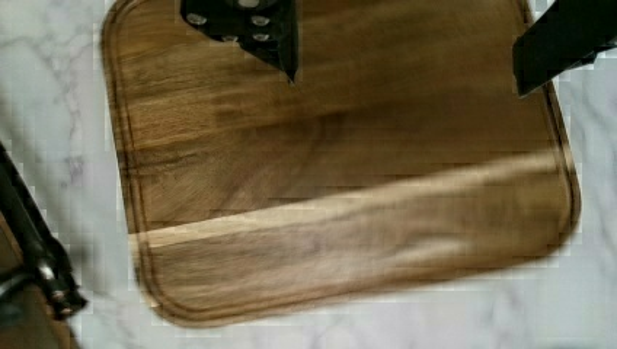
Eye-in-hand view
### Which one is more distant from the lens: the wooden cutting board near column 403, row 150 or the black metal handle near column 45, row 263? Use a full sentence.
Comparing how far the wooden cutting board near column 403, row 150 and the black metal handle near column 45, row 263 are from the camera, the farther is the wooden cutting board.

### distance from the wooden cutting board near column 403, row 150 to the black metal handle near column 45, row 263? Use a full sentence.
A string stretched from the wooden cutting board near column 403, row 150 to the black metal handle near column 45, row 263 would measure 11.5 inches.

